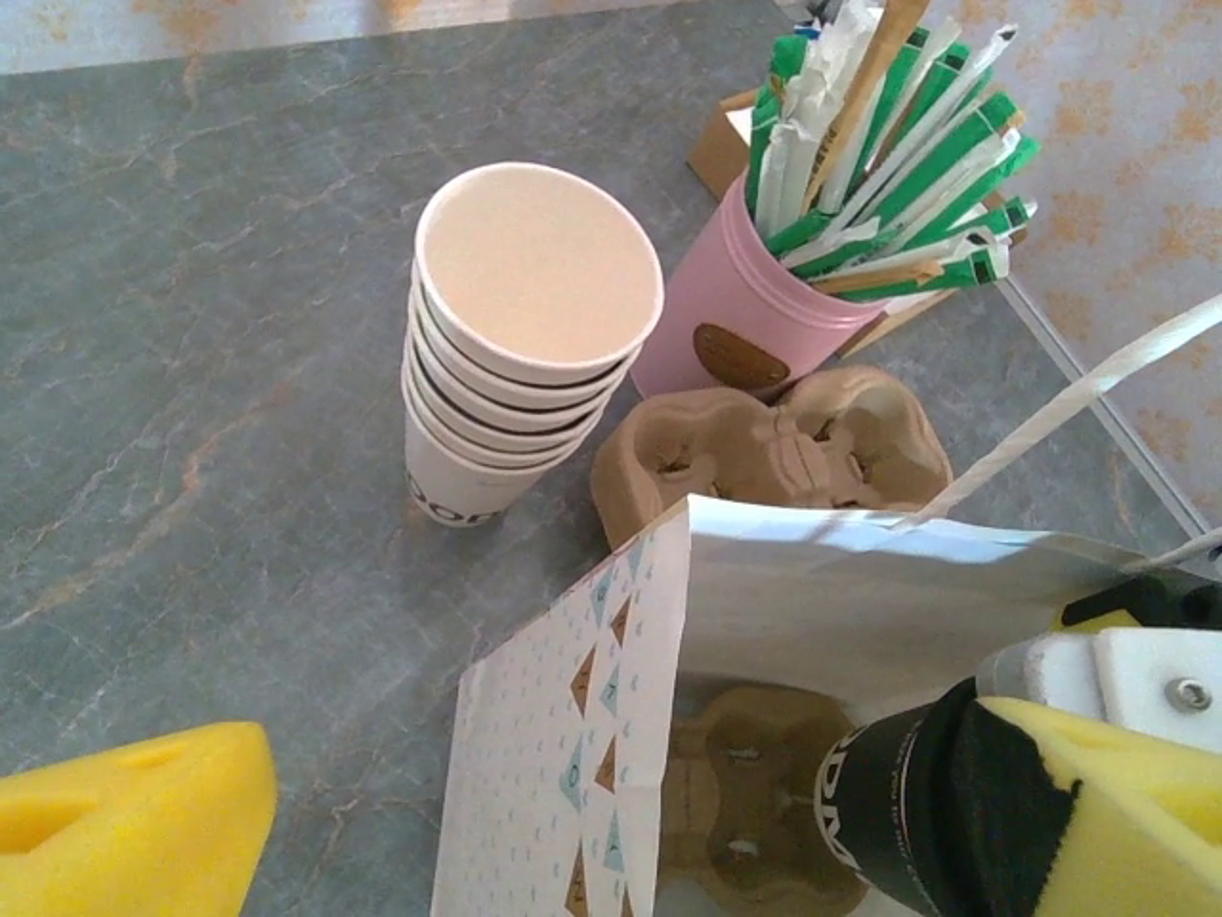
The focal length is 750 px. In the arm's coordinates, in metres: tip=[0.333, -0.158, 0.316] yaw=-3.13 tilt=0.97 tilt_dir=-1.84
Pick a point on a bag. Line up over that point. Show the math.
Bag: at (867, 610)
Spot straight below the gripper: (378, 809)
Gap right in the picture ≈ 0.129 m
Gap up in the picture ≈ 0.054 m
Picture right, in the arm's axes = (cos(yaw), sin(yaw)) = (cos(-3.13), sin(-3.13)) = (-1.000, -0.012)
Picture up, in the arm's axes = (-sin(yaw), cos(yaw)) = (0.012, -1.000)
Move = gap right × picture right + gap up × picture up = 0.129 × (-1.000, -0.012) + 0.054 × (0.012, -1.000) = (-0.128, -0.056) m
Target = tip + move = (0.333, -0.158) + (-0.128, -0.056) = (0.205, -0.214) m
Distance to move = √((-0.128)² + (-0.056)²) = 0.140 m
Lined up before the move (within 0.02 m)? 0.140 ≥ 0.02, so no
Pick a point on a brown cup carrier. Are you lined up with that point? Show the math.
Brown cup carrier: at (846, 440)
Spot straight below the gripper: (378, 809)
Gap right in the picture ≈ 0.264 m
Gap up in the picture ≈ 0.217 m
Picture right, in the arm's axes = (cos(yaw), sin(yaw)) = (cos(-3.13), sin(-3.13)) = (-1.000, -0.012)
Picture up, in the arm's axes = (-sin(yaw), cos(yaw)) = (0.012, -1.000)
Move = gap right × picture right + gap up × picture up = 0.264 × (-1.000, -0.012) + 0.217 × (0.012, -1.000) = (-0.261, -0.220) m
Target = tip + move = (0.333, -0.158) + (-0.261, -0.220) = (0.072, -0.378) m
Distance to move = √((-0.261)² + (-0.220)²) = 0.341 m
Lined up (within 0.02 m)? 0.341 ≥ 0.02, so no
